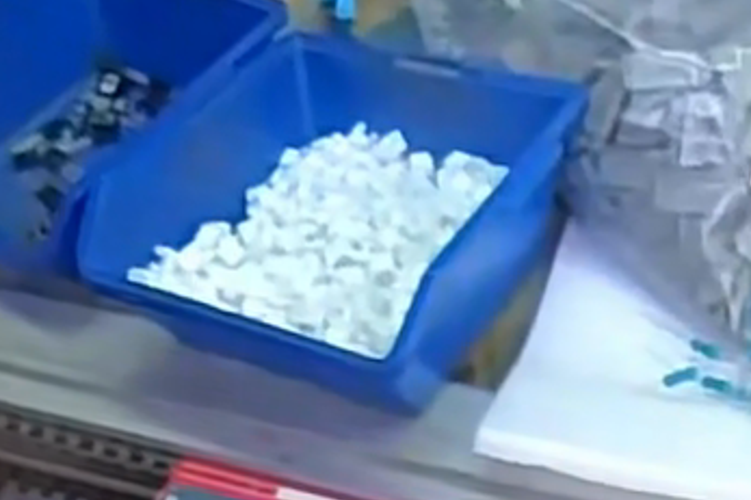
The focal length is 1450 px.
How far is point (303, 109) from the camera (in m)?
0.429
